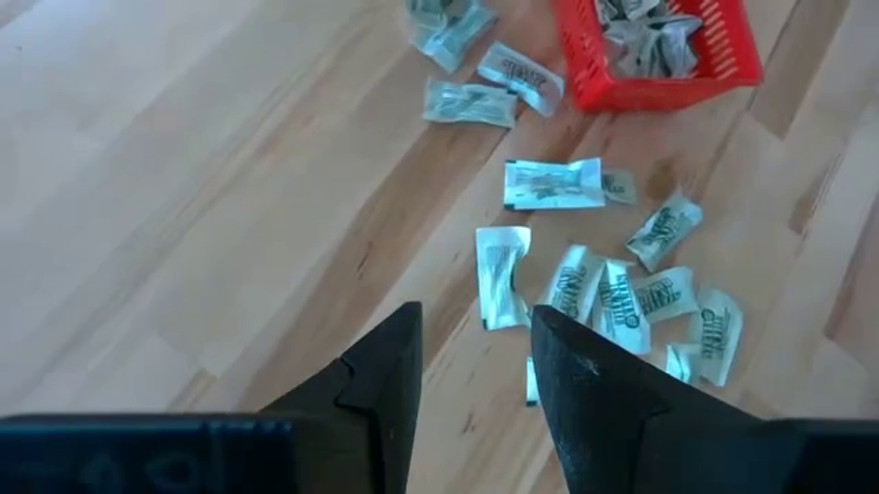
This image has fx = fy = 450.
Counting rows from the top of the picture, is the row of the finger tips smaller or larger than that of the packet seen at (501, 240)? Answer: larger
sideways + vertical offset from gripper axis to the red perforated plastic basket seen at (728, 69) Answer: right by 18.1 cm and up by 6.9 cm
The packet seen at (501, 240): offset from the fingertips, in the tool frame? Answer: right by 2.5 cm, down by 3.2 cm and forward by 16.3 cm
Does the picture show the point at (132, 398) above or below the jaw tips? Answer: below
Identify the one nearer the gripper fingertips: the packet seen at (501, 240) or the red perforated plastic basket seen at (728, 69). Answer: the packet
